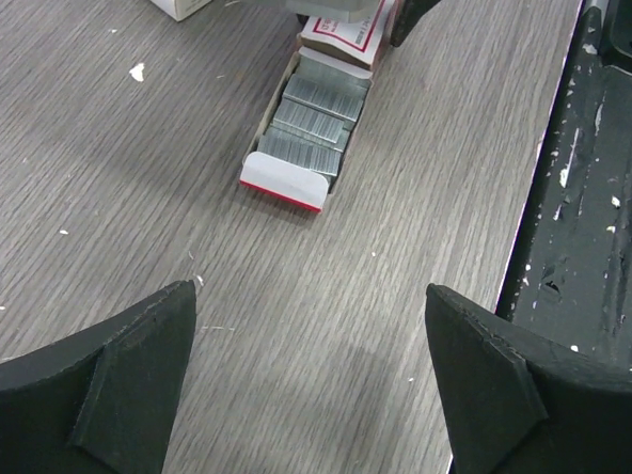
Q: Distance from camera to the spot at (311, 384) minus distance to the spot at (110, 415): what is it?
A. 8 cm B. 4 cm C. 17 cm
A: A.
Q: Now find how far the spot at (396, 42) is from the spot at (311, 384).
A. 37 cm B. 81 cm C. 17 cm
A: C.
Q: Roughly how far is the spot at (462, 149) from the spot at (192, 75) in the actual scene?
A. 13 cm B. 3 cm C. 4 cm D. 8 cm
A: A.
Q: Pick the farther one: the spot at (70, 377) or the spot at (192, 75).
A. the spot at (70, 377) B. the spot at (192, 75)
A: B.
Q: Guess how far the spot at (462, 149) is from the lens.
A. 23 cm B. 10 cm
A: A.
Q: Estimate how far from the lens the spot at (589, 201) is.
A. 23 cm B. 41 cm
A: A.
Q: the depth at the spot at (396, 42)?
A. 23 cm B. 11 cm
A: A.
